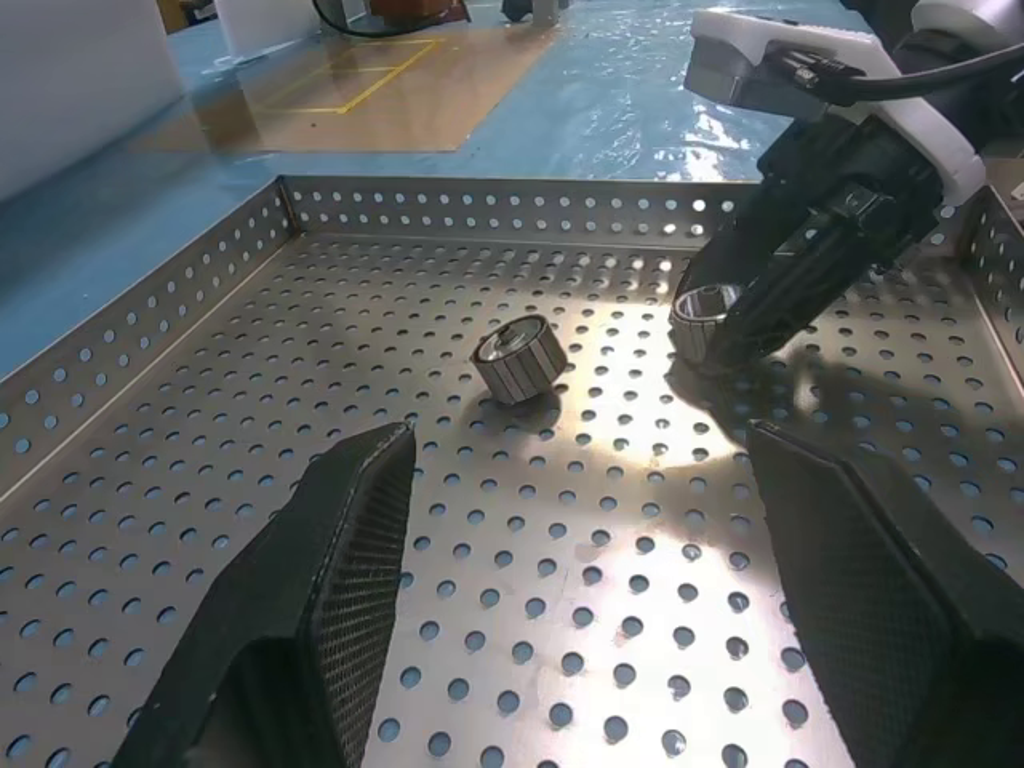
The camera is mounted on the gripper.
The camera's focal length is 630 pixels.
the loose roller seen at (517, 359) width, estimated: 3.5 cm
depth to the loose roller seen at (517, 359): 25.2 cm
